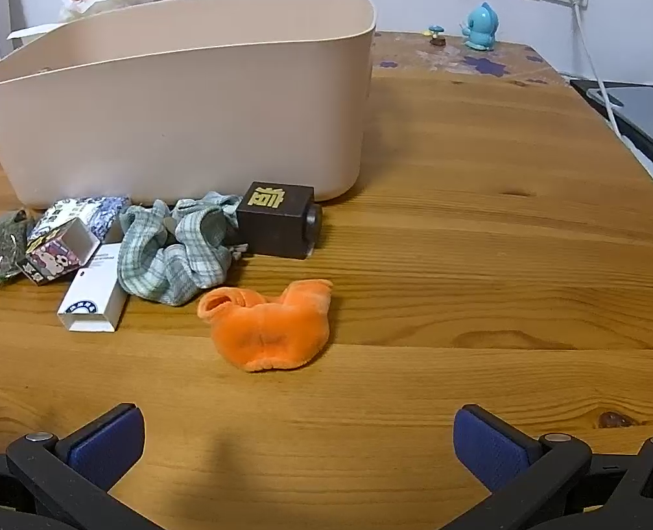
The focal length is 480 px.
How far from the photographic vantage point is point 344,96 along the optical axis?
280 millimetres

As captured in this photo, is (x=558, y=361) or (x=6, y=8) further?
(x=6, y=8)

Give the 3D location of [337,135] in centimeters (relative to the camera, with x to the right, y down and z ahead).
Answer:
(0.7, -8.1, 29.7)

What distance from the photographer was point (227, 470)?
0.188 metres

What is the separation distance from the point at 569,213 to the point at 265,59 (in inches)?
9.39

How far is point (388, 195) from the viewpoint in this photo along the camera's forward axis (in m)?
0.340

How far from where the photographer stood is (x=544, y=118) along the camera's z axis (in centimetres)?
45.8

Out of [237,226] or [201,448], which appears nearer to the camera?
[201,448]

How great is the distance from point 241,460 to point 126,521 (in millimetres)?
139

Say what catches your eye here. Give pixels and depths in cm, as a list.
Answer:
- blue figurine (479,27): 61.4 cm
- wooden desk (535,243): 30.0 cm

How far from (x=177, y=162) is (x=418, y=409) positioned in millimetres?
218

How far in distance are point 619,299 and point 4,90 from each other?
42.2 centimetres

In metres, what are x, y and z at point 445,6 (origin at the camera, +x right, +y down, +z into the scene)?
(0.187, -0.406, 0.667)

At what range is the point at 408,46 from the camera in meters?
0.633

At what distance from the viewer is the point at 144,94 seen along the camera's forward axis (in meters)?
0.272

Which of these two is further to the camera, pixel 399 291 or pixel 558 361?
pixel 399 291

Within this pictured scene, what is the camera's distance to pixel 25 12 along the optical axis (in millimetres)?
659

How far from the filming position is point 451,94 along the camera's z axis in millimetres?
494
